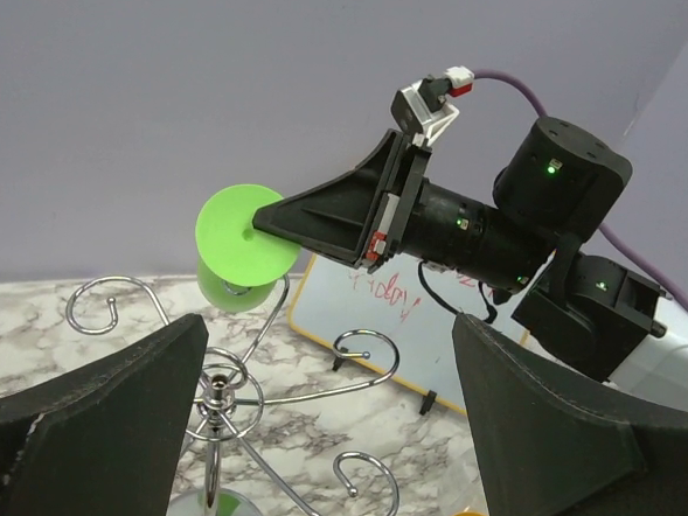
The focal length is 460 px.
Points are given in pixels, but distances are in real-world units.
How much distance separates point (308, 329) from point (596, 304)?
19.72 inches

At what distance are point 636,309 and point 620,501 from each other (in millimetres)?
295

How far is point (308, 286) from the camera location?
29.16 inches

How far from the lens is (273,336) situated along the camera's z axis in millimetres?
747

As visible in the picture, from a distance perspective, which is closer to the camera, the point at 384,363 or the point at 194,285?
the point at 384,363

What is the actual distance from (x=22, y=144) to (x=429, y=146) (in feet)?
1.821

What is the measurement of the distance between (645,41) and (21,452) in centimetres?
95.9

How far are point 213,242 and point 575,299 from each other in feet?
0.820

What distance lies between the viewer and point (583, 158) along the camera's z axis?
275 mm

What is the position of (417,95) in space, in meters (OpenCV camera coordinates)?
(0.058, -0.128, 0.360)

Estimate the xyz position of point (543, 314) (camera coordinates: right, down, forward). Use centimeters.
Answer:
(13.6, 3.8, 30.7)

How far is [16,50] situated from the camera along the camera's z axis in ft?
1.729

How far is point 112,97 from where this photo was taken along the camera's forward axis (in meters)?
0.588

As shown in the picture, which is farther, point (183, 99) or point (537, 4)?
point (537, 4)

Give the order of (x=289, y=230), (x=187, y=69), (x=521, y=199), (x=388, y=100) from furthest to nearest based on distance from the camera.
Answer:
1. (x=388, y=100)
2. (x=187, y=69)
3. (x=289, y=230)
4. (x=521, y=199)

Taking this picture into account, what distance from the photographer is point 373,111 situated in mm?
713

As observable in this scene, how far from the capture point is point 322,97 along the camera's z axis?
66.4 cm

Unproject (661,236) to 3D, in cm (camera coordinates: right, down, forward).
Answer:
(57.9, -4.0, 81.8)

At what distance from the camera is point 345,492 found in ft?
1.901

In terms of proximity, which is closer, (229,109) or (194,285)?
(229,109)

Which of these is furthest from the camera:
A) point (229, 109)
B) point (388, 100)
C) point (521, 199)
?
point (388, 100)

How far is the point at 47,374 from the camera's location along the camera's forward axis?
2.010ft

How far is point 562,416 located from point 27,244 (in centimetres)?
80.8
